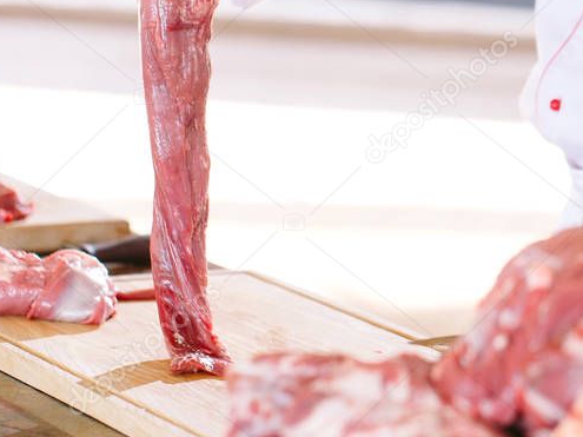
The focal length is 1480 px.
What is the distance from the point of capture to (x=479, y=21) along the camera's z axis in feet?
32.9

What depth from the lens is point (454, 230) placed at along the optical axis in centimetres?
569

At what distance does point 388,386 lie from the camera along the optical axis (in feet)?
4.05

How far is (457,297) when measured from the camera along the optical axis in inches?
191

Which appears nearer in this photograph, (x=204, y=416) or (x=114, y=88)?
(x=204, y=416)

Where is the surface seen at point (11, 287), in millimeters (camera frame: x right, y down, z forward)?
(-404, 100, 2166)

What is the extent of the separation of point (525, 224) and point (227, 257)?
4.95ft

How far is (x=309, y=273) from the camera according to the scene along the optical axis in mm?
5016

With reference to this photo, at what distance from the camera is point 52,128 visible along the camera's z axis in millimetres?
6598

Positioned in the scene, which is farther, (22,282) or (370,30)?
(370,30)

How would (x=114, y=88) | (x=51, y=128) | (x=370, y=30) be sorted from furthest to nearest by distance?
1. (x=370, y=30)
2. (x=114, y=88)
3. (x=51, y=128)

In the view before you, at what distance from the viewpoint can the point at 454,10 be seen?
10377 millimetres

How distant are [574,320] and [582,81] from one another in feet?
3.49

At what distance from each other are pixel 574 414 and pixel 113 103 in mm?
6424

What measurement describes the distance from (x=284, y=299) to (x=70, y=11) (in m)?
7.61

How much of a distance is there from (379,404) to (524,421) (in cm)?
12

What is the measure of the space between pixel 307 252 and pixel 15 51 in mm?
3724

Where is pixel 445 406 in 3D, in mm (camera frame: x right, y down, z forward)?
(126, 153, 1203)

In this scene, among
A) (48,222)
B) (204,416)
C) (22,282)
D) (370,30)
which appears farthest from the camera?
(370,30)

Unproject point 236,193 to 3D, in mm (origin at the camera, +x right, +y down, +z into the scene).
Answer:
(-221, -99, 5926)

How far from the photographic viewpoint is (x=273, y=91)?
791 centimetres

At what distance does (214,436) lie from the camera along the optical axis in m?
1.72

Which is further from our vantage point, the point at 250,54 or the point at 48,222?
the point at 250,54
